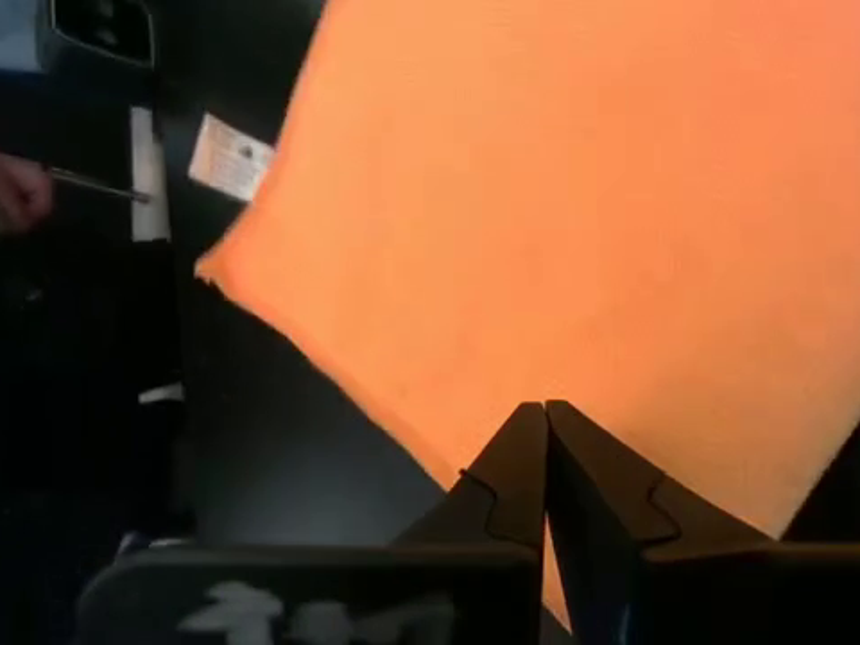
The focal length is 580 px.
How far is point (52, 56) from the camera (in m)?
0.27
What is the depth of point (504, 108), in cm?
15.8
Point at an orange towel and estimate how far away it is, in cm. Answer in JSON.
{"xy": [627, 206], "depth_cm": 13.5}
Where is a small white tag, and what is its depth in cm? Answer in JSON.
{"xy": [233, 154], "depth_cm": 24.8}
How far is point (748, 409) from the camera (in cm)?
11.7
